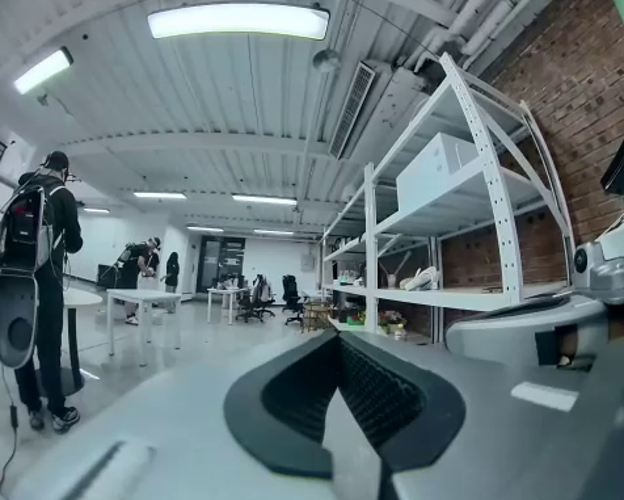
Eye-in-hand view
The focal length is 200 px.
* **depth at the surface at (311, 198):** 433 cm
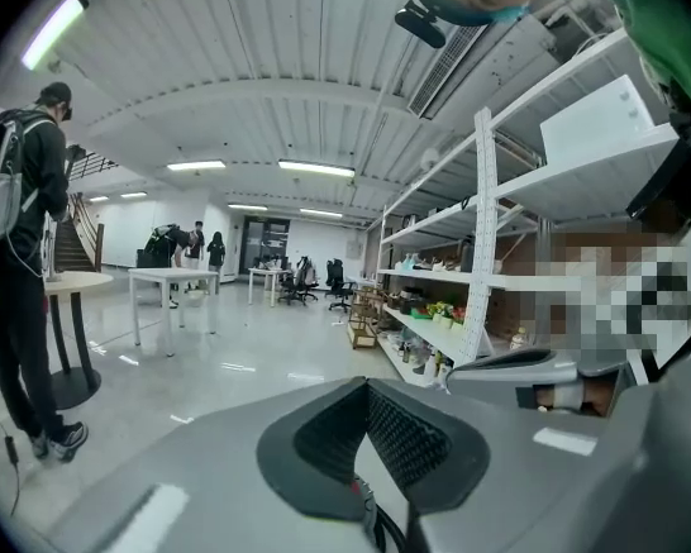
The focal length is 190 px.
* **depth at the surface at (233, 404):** 103 cm
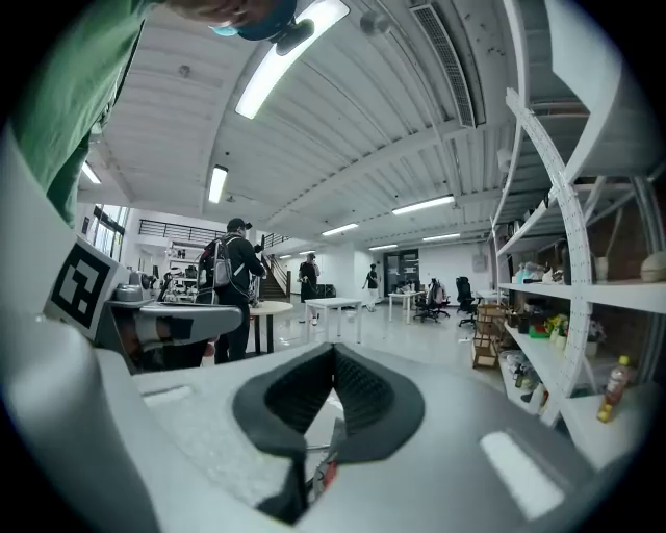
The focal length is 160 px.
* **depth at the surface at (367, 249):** 546 cm
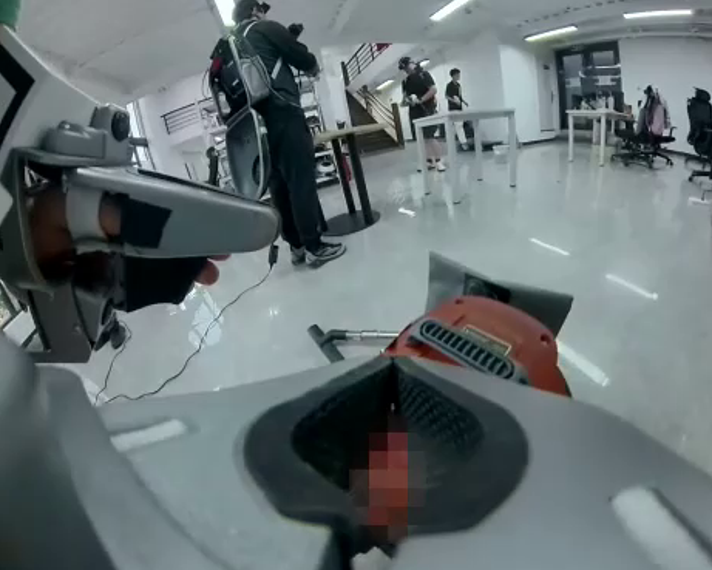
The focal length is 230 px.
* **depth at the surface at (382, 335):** 82 cm
